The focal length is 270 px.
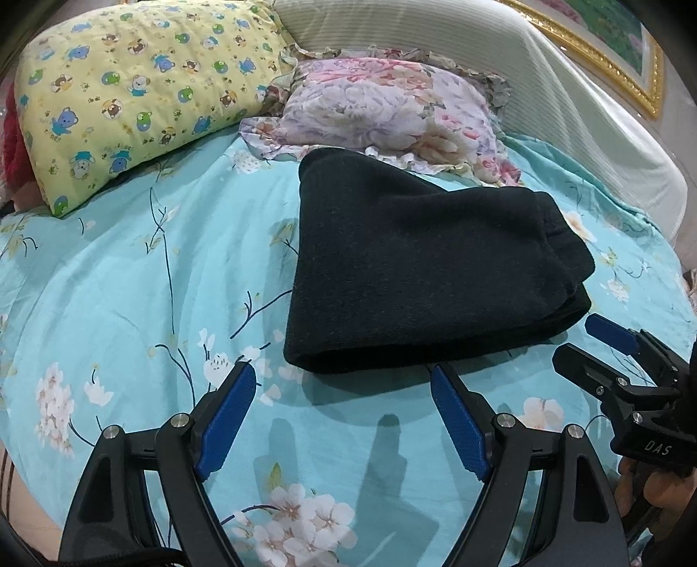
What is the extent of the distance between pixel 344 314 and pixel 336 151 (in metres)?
0.127

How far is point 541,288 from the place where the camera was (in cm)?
15.2

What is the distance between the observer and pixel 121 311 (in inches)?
6.12

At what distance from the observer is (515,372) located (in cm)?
16.3

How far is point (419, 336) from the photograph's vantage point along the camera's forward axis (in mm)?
123

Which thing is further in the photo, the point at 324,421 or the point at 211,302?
the point at 211,302

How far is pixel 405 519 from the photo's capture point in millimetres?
98

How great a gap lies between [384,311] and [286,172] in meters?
0.263

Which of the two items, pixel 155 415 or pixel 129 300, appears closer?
pixel 155 415

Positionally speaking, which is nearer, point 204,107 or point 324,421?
point 324,421

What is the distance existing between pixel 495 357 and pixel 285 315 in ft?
0.509

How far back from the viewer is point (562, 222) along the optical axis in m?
0.171

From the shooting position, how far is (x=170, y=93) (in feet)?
0.733

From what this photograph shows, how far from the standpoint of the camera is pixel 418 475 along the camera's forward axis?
4.54 inches

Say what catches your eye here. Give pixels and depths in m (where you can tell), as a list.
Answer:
- striped headboard [545, 87]
- turquoise floral sheet [131, 279]: 0.174 m
- flowered pillow [384, 105]: 0.332 m

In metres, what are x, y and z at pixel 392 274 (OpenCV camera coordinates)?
(0.026, -0.010, 0.138)

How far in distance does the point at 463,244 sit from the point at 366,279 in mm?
81

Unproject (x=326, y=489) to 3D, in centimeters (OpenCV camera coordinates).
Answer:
(-0.8, 9.7, 10.8)
